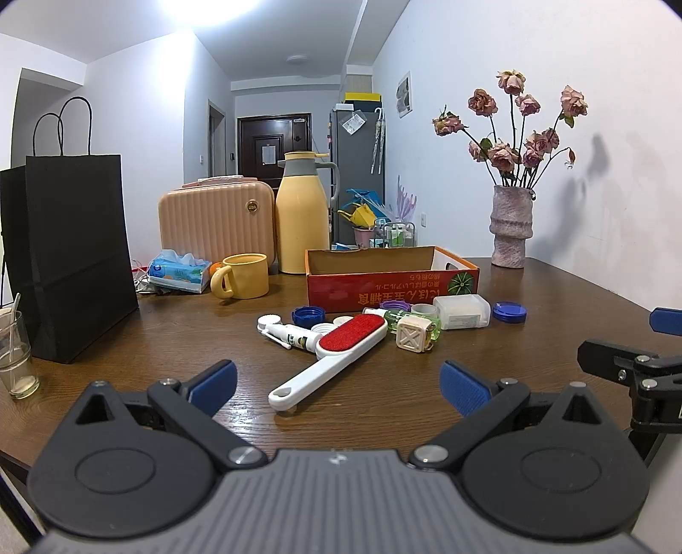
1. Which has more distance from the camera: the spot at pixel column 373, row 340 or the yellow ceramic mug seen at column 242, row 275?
The yellow ceramic mug seen at column 242, row 275 is further away.
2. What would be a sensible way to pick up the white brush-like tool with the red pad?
Grip it by its white handle and keep clear of the red pad.
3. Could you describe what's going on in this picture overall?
A black gripper with blue pads is open in front of a brown wooden table in a white-walled home. The table holds a mix of everyday things, including a black paper bag, a ribbed case, a mug, an open cardboard box and a vase of flowers. A cluster of small items lies near the middle, and a dark door and a tall grey cabinet-like unit stand in the background.
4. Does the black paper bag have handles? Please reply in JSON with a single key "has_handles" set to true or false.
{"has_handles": true}
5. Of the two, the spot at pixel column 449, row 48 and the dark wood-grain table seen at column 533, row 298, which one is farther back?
My answer is the spot at pixel column 449, row 48.
